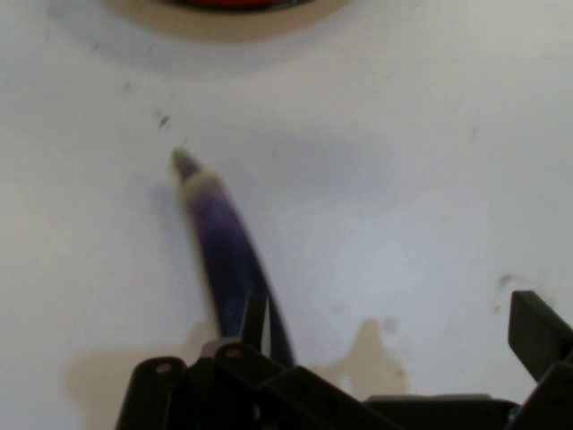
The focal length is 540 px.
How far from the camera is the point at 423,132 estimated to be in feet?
1.07

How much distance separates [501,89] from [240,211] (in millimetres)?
176

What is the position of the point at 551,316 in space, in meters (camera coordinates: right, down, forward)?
(0.071, 0.028, 0.147)

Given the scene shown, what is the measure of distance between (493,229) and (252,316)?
209mm

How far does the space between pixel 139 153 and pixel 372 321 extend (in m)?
0.17

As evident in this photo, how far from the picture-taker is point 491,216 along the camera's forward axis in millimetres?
318

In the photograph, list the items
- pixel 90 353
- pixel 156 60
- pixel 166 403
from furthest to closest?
pixel 156 60
pixel 90 353
pixel 166 403

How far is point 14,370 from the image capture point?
11.73 inches

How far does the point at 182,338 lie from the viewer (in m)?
0.30

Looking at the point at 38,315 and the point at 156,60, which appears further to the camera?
the point at 156,60

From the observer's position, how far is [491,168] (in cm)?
32.4

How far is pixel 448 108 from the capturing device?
330mm

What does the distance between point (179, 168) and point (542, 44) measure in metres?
0.23

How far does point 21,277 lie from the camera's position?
307 millimetres

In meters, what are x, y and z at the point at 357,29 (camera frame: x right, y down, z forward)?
(0.044, -0.115, 0.339)

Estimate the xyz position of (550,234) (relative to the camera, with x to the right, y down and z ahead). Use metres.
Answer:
(0.152, 0.012, 0.317)

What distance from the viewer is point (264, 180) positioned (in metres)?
0.32

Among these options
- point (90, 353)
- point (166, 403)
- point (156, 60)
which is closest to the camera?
point (166, 403)

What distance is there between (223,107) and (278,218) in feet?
0.25

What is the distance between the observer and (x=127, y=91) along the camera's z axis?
0.33 metres

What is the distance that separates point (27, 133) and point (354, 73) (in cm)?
19.9

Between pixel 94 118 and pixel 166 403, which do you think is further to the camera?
pixel 94 118

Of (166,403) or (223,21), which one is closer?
(166,403)
